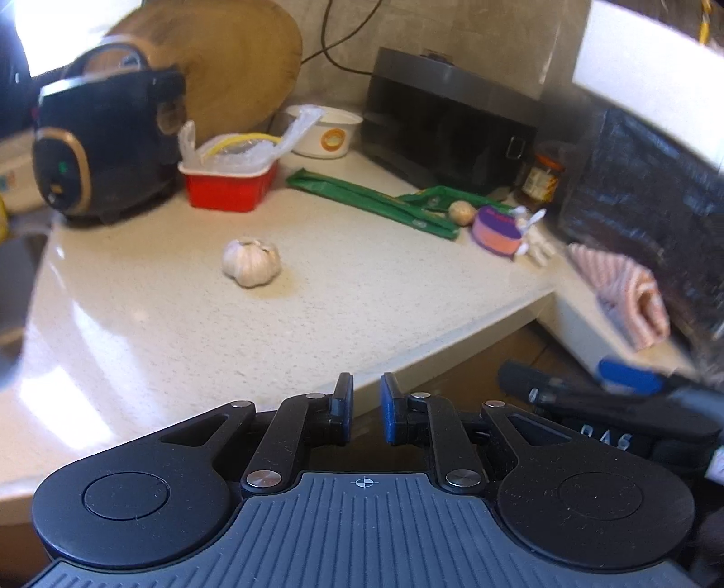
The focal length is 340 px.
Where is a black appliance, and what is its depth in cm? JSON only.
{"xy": [104, 140], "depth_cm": 24.1}
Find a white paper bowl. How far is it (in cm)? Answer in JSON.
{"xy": [328, 131], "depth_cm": 53.4}
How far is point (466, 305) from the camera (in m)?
0.332
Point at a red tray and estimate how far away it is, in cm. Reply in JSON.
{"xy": [229, 186], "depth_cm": 35.9}
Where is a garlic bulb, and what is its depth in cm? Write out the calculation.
Pixel: (251, 263)
Endpoints: (251, 239), (251, 288)
Size in pixels = 288 - 239 = 49 px
Physical size ≈ 4.3 cm
Distance = focal length * physical size / size in pixels = 340 * 4.3 / 49 = 29.8 cm
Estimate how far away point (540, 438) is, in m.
0.075
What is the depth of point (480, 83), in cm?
39.9
